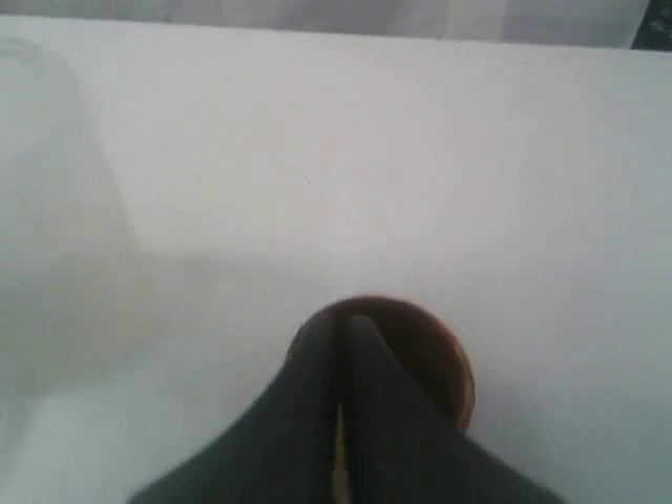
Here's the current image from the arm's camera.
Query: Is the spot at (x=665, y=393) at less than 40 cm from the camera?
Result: Yes.
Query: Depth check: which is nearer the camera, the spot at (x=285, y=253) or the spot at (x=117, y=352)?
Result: The spot at (x=117, y=352).
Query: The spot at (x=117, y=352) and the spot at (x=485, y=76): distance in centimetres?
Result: 36.1 cm.
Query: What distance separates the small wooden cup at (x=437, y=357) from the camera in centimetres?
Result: 19.0 cm.
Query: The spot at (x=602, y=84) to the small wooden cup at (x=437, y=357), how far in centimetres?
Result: 36.9 cm.
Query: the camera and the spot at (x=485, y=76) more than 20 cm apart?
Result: Yes.
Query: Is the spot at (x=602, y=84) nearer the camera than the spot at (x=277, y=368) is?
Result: No.
